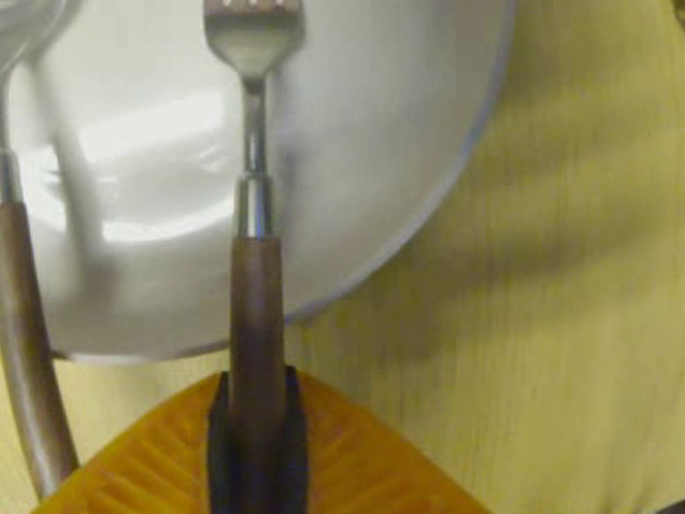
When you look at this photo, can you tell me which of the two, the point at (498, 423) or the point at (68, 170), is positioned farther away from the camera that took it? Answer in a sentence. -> Of the two, the point at (498, 423) and the point at (68, 170), the farther is the point at (498, 423).
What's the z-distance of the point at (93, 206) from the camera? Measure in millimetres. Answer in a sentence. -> The point at (93, 206) has a depth from the camera of 145 mm.
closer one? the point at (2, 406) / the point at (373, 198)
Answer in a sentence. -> Of the point at (2, 406) and the point at (373, 198), the one in front from the camera's view is the point at (373, 198).
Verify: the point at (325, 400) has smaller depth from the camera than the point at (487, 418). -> yes
